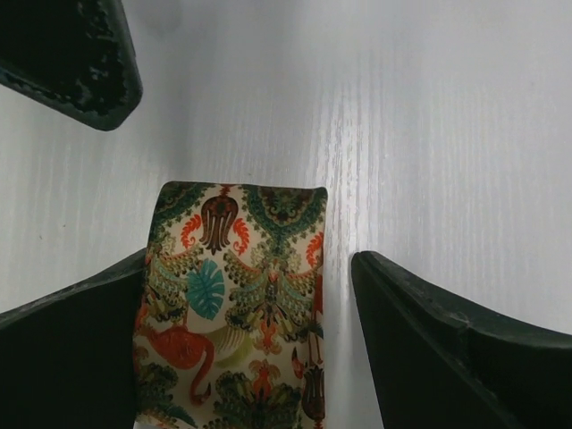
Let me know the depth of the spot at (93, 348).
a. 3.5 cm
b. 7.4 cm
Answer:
b
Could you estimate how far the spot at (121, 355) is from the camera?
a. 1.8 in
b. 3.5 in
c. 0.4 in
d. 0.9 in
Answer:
b
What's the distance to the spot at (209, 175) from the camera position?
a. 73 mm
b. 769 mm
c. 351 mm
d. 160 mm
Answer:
d
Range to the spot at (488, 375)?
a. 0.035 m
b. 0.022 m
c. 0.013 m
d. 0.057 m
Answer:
d
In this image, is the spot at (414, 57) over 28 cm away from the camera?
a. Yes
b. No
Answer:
b
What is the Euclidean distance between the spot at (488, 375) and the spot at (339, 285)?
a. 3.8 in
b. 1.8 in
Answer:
a
